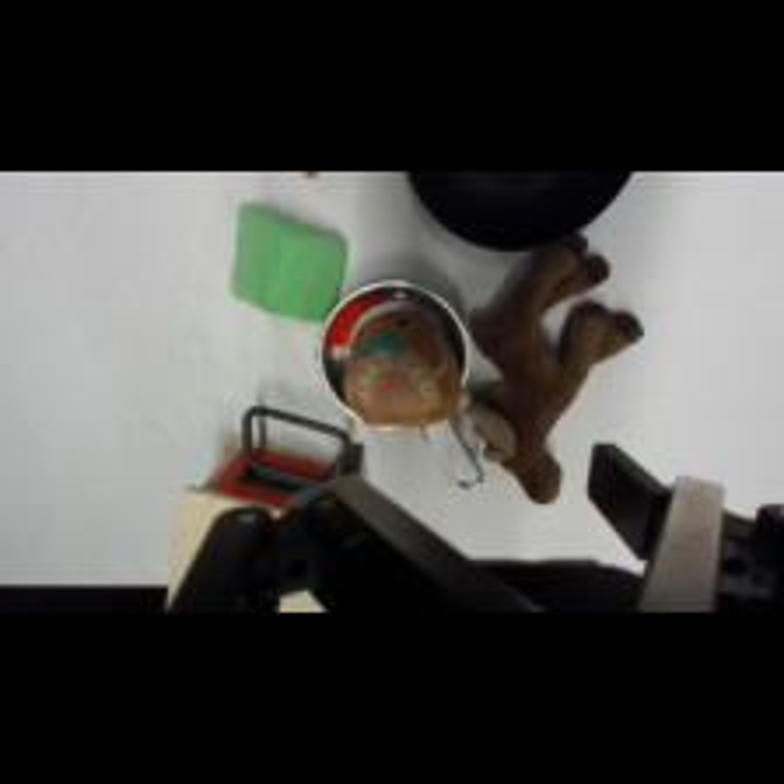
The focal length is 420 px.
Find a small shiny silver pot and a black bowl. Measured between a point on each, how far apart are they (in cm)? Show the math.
Small shiny silver pot: pixel (442, 316), depth ≈ 37.4 cm
Black bowl: pixel (516, 204), depth ≈ 35.9 cm
Difference across the image ≈ 11.0 cm
Depth difference = 37.4 - 35.9 = 1.5 cm
Total distance = sqrt(difference across the image^2 + depth difference^2) = sqrt(11.0^2 + 1.5^2) = 11.1 cm
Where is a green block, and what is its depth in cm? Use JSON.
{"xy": [285, 260], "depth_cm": 34.8}
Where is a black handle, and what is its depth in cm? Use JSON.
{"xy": [288, 446], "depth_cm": 45.7}
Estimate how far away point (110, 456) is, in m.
0.47
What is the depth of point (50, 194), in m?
0.38
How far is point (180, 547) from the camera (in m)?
0.37
